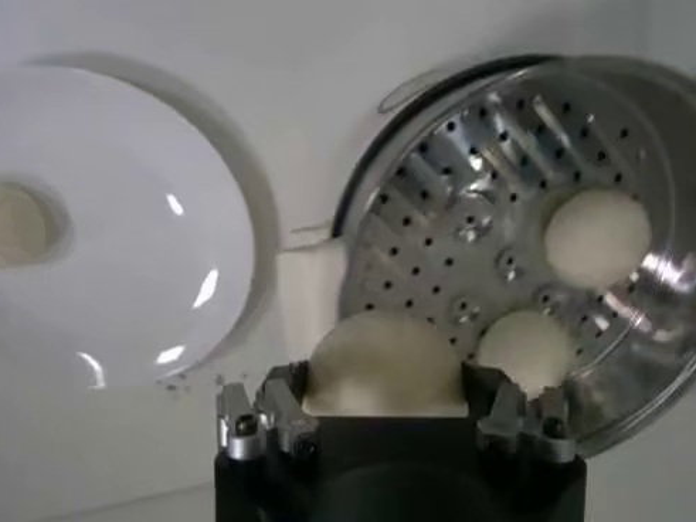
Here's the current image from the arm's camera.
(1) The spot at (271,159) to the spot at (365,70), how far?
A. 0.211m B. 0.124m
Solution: B.
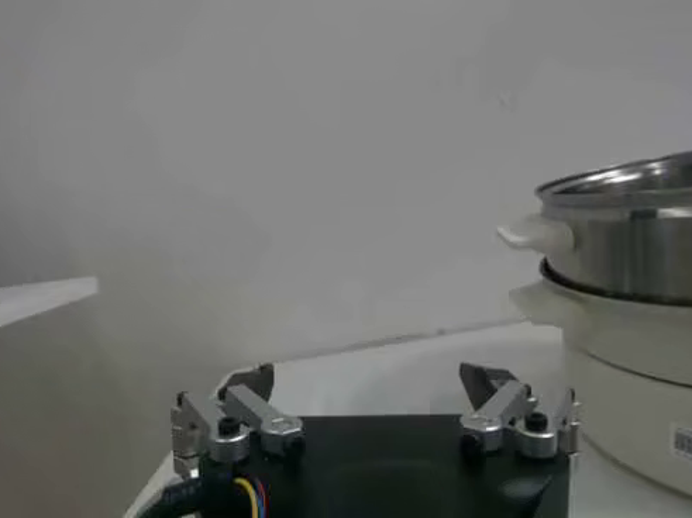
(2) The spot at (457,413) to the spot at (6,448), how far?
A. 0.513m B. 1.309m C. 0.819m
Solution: C.
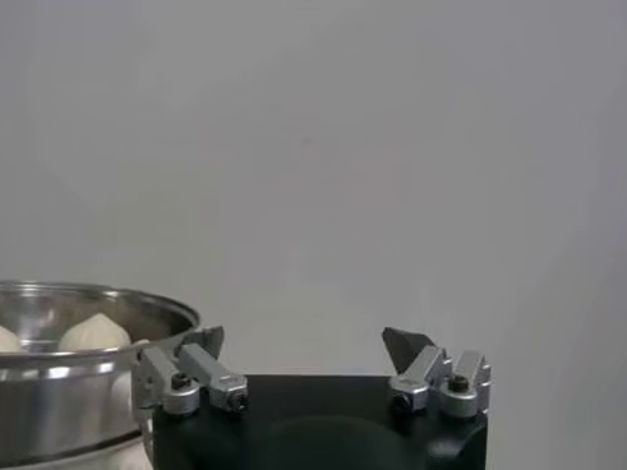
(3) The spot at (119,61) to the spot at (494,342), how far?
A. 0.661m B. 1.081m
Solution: A.
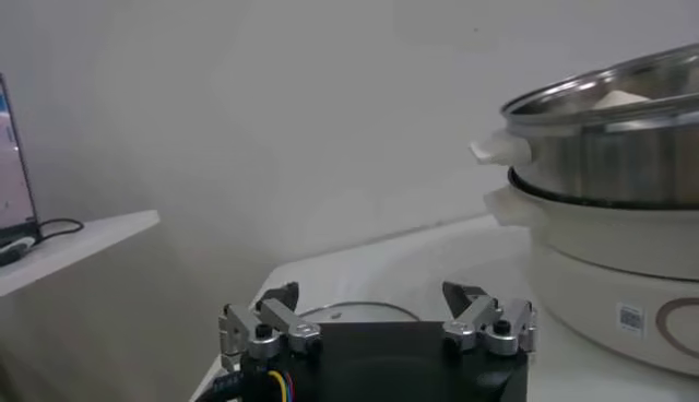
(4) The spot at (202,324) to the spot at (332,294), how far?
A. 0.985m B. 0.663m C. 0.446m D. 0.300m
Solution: C.
